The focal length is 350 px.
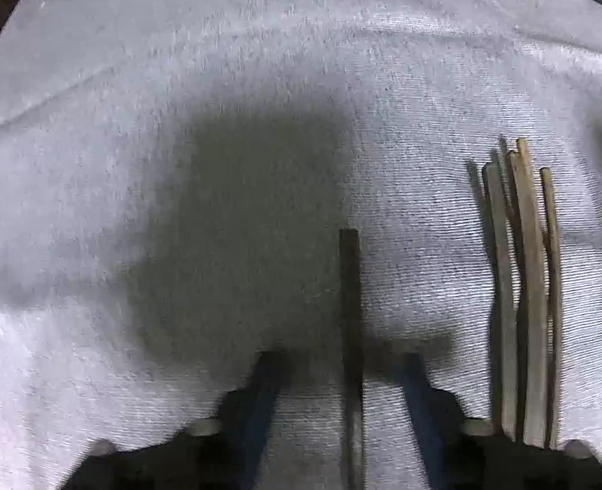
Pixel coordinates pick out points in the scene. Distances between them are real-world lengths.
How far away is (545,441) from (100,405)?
192 mm

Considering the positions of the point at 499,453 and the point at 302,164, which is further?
the point at 302,164

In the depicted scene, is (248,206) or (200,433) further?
(248,206)

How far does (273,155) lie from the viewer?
140 millimetres

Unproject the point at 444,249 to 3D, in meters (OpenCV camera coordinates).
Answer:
(0.056, 0.001, 0.129)

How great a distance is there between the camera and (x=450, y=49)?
0.499ft

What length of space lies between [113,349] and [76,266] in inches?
1.61

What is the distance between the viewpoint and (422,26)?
156 mm

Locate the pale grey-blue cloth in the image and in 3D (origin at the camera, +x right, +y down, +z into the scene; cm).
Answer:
[222,108], at (-3.6, -6.1, 14.6)

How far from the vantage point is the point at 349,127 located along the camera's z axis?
142 mm

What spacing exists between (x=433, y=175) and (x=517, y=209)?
3.9 cm

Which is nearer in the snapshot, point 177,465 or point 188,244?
point 177,465

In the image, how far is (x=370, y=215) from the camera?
0.133m

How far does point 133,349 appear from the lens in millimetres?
124

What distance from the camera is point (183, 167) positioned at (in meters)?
0.140

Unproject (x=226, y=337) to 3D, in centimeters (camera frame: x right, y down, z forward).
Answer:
(-2.8, 3.3, 12.4)

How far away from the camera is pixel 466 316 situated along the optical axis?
0.123 metres

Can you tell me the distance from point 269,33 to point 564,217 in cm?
17.1
